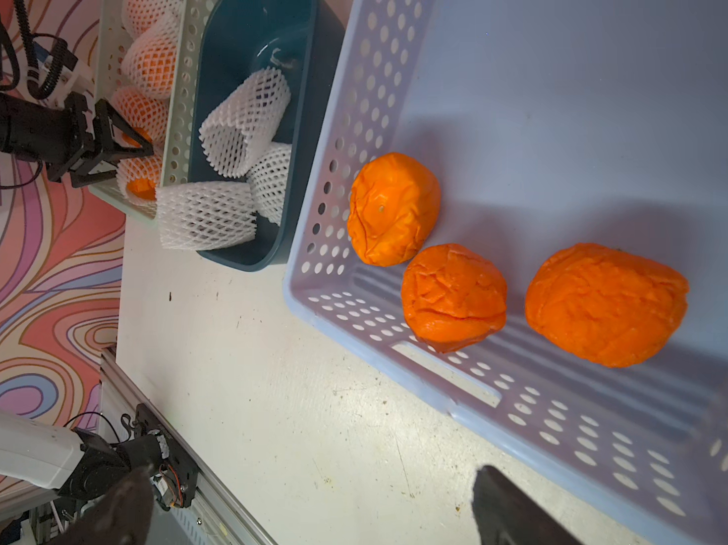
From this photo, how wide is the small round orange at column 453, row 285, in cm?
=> Maybe 6.3 centimeters.
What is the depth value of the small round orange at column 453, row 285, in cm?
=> Around 20.3 centimeters.
